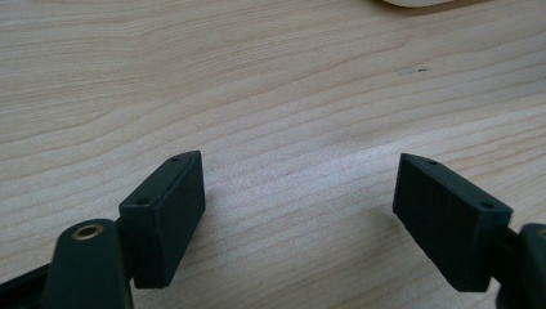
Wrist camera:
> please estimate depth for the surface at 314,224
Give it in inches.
4.1 in.
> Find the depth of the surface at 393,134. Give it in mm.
126 mm.
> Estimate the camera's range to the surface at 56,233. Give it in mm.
97 mm.
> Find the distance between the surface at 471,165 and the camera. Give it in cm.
12.0 cm.
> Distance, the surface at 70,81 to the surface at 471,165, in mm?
186 mm.
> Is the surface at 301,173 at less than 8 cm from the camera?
No.
